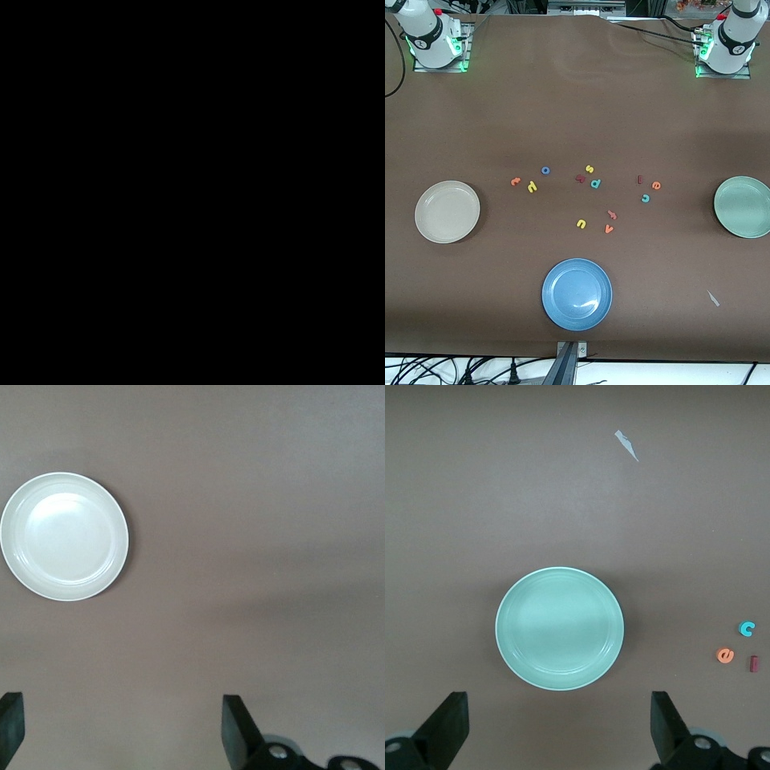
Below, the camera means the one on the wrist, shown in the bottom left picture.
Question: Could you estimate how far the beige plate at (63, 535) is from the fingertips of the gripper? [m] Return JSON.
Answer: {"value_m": 0.416}

